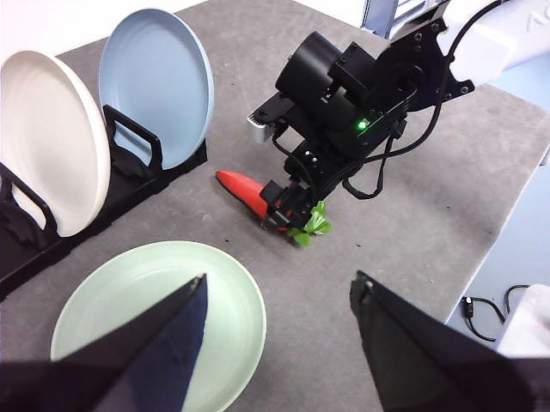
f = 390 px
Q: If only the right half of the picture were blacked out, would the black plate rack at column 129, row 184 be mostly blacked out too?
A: No.
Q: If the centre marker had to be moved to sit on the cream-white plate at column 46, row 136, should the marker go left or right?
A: Left.
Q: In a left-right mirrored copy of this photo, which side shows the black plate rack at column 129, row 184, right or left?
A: Right.
